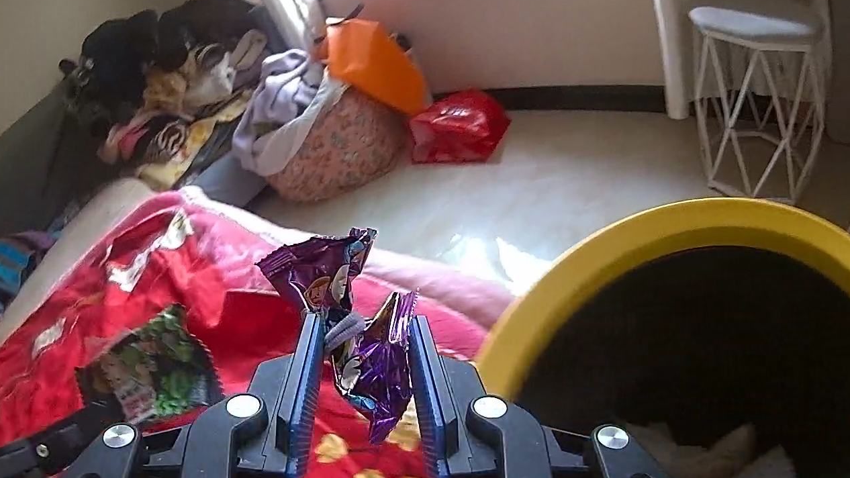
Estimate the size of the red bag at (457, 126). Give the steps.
Actual size: about 35.1 cm
Edge pixels: (409, 128), (509, 124)
Size in pixels = sqrt((509 - 409)^2 + (128 - 124)^2) = 100 px
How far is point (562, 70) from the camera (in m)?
1.182
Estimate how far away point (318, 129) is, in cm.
133.5
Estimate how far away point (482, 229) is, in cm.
104.4
